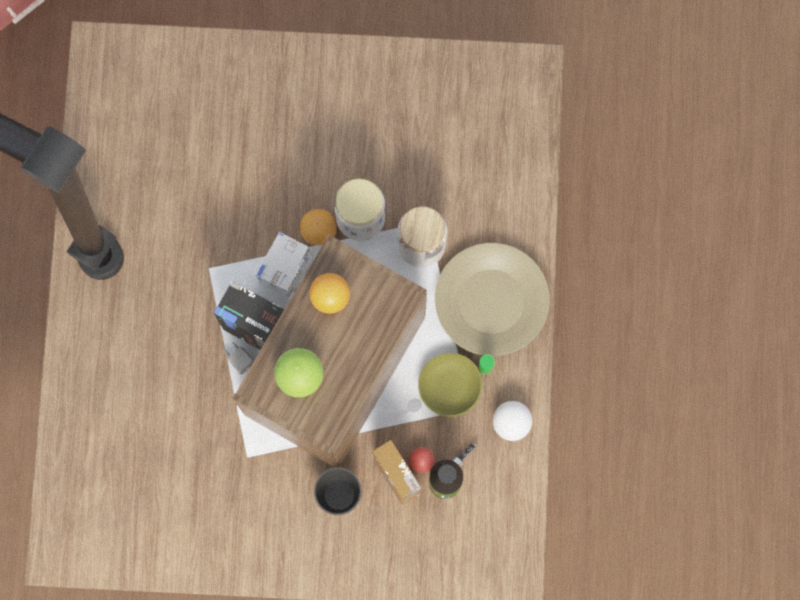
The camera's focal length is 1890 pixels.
Prompt: How far into the scene is the spot at column 405, row 227, counting from the camera? (Unit: metres)
Response: 3.18 m

Prompt: What's the depth to the plate near column 492, row 299? (Unit: metres)
Response: 3.28 m

Prompt: What's the z-distance of the cylinder near column 486, row 364 from the camera? (Unit: metres)
Response: 3.21 m

Prompt: Where along the depth axis is the spot at column 533, row 313, counting from the camera? (Unit: metres)
Response: 3.27 m

Prompt: What's the distance from my viewpoint to the spot at column 342, row 510? (Unit: metres)
Response: 3.19 m

Prompt: the camera and the bottle near column 445, row 479 more than 1 m apart?
Response: yes

Prompt: How far is the spot at column 185, row 322 from me, looking through this camera? (Unit: metres)
Response: 3.28 m

Prompt: Where along the depth axis is the bowl near column 450, row 384, counting from the camera? (Unit: metres)
Response: 3.26 m

